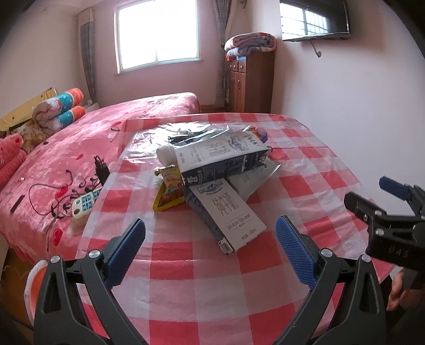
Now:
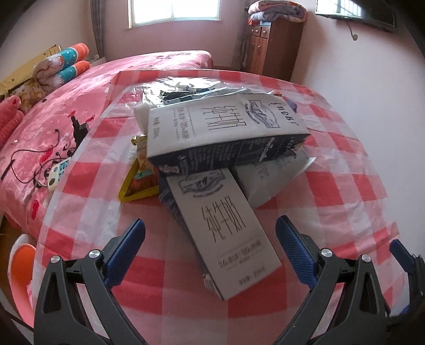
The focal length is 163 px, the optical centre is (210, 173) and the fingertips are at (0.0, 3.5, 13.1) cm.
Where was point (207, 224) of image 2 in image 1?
[217, 207]
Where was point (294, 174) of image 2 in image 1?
[266, 177]
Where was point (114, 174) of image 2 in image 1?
[145, 196]
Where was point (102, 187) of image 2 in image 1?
[137, 204]
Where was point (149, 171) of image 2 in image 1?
[175, 188]
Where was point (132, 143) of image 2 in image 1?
[155, 174]
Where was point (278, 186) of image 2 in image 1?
[257, 185]
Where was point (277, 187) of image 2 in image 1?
[256, 185]
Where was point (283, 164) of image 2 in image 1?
[258, 171]
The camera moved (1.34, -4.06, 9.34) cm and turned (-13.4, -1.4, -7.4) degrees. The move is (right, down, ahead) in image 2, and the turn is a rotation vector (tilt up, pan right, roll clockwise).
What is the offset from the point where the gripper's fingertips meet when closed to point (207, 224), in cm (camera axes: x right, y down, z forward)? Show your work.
Same point in image 1: (217, 207)
Lens distortion: small
Corrected for the turn = (217, 207) rotated by (13.4, 1.4, 7.4) degrees = (219, 169)
Parallax in y = 169 - 224 = -55 px
Pixels from centre = 169 - 173 = -4 px
Depth = (focal length * move down - pixels from centre * move ahead) / parallax = (163 * (-4.06) - (-4) * 9.34) / (-55) = (-661.78 - (-37.36)) / (-55) = -624.42 / (-55) = 11.4 cm
Right of the camera = (x - centre x) * depth / focal length = (207 - 210) * 11.4 / 163 = -0.2 cm
Down from the camera = (y - centre y) * depth / focal length = (224 - 173) * 11.4 / 163 = 3.6 cm
From the fingertips = (right, down, depth) - fingertips = (-0.2, 3.6, 11.4) - (0.0, 3.5, 13.1) = (-0.2, 0.1, -1.7) cm
Would the fingertips close on that exact spot? yes
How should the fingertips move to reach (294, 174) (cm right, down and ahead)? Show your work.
Same point in image 1: (266, 177)
Lens distortion: small
Corrected for the turn = (266, 177) rotated by (13.4, 1.4, 7.4) degrees = (273, 146)
Parallax in y = 146 - 174 = -28 px
Pixels from centre = 146 - 173 = -27 px
Depth = (focal length * move down - pixels from centre * move ahead) / parallax = (163 * (-4.06) - (-27) * 9.34) / (-28) = (-661.78 - (-252.18)) / (-28) = -409.6 / (-28) = 14.6 cm
Right of the camera ≈ 8.3 cm
Down from the camera ≈ 0.1 cm
From the fingertips = (right, down, depth) - fingertips = (8.3, 0.1, 14.6) - (0.0, 3.5, 13.1) = (8.3, -3.4, 1.5) cm
Would the fingertips close on that exact spot? no
